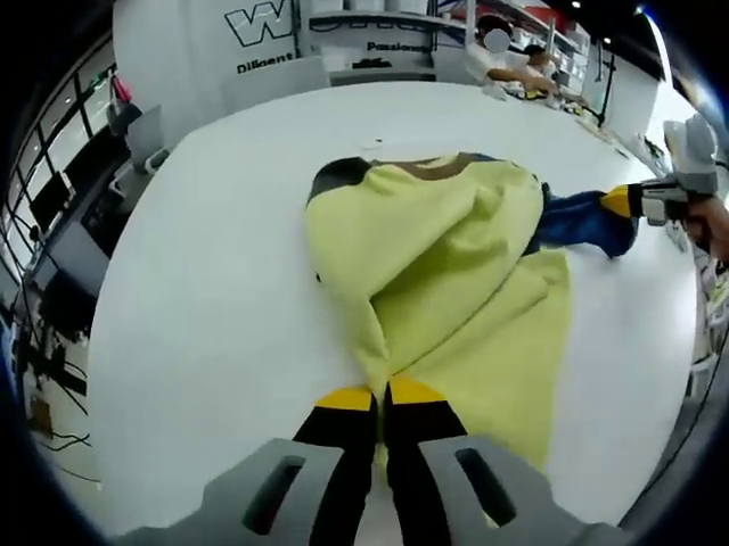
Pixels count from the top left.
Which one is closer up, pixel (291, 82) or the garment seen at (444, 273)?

the garment seen at (444, 273)

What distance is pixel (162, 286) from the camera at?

18.3cm

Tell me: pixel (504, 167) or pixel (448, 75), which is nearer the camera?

pixel (504, 167)

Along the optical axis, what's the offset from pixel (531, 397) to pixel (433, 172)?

12.5cm

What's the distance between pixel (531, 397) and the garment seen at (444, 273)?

9.7cm

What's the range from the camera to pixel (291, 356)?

14.6cm

